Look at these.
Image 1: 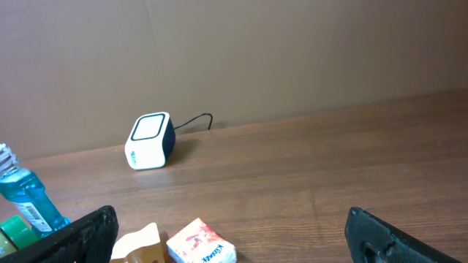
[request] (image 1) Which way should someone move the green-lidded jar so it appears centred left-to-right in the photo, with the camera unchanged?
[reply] right
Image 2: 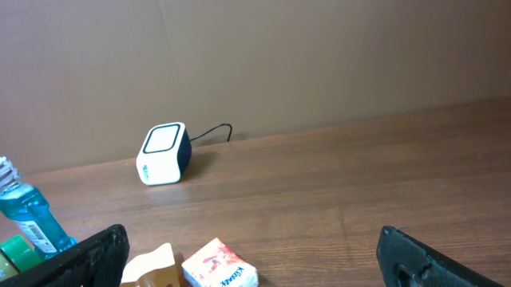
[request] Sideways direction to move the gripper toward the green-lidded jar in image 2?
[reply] left
